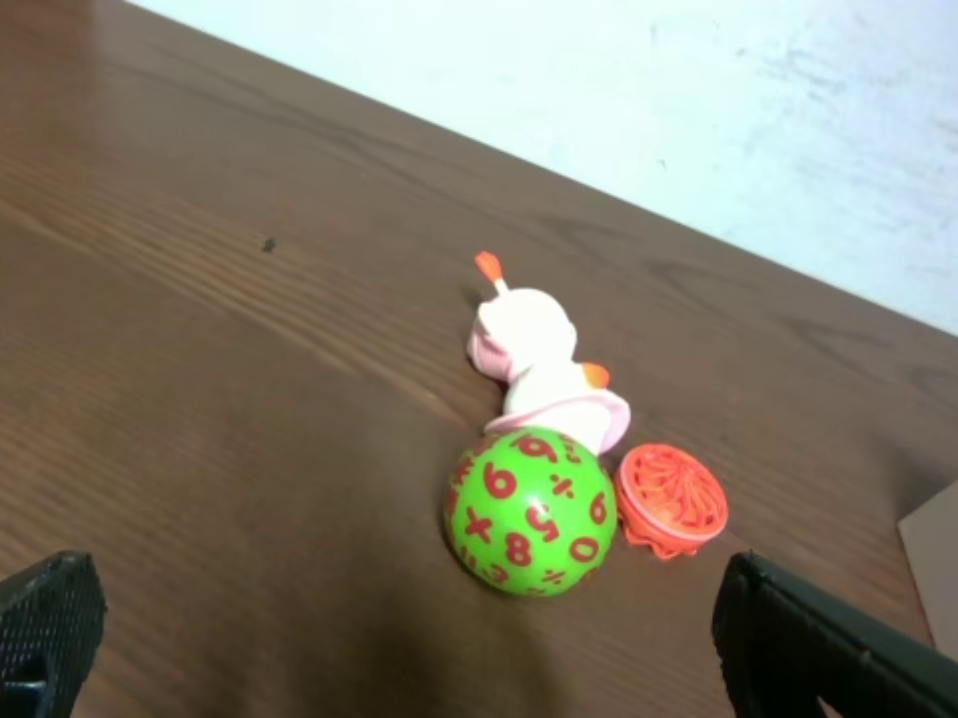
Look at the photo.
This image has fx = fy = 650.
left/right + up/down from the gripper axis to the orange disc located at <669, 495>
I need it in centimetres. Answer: right: 12.4 centimetres and down: 11.3 centimetres
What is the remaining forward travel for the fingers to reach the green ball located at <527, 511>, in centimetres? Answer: about 10.9 centimetres
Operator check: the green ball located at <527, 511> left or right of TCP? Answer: right
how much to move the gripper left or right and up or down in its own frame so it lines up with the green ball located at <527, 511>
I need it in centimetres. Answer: right: 4.6 centimetres and down: 7.5 centimetres
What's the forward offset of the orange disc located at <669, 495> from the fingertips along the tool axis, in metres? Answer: about 0.167 metres
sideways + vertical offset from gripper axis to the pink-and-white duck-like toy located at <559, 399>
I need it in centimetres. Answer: right: 7.4 centimetres and down: 7.3 centimetres
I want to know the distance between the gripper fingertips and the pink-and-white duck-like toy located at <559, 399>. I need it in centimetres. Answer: about 21.2 centimetres
